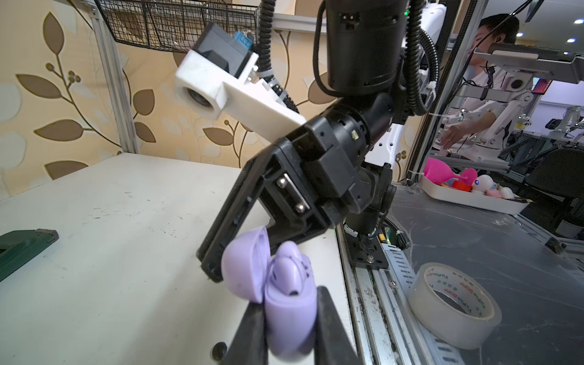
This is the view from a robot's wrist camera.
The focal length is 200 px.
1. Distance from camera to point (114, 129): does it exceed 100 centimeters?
No
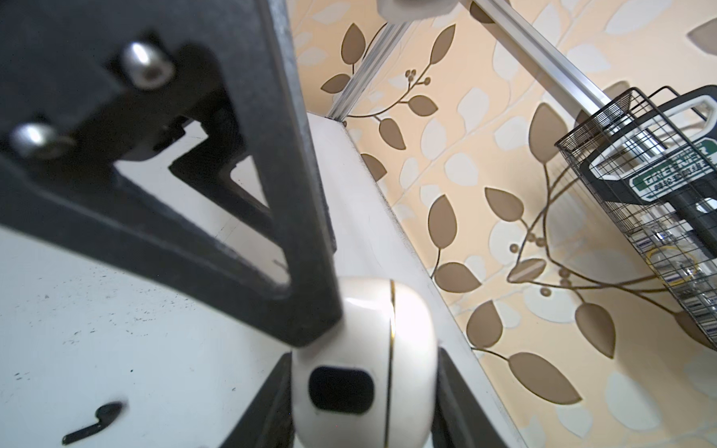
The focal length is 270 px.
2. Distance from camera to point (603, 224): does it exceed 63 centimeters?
No
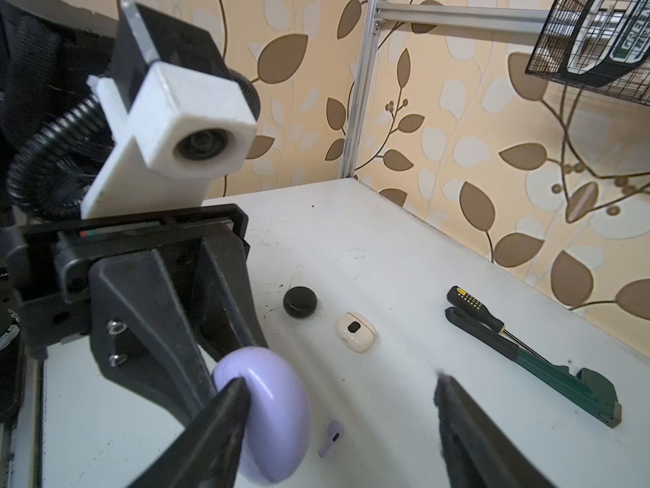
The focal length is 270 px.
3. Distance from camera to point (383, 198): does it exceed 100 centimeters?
No
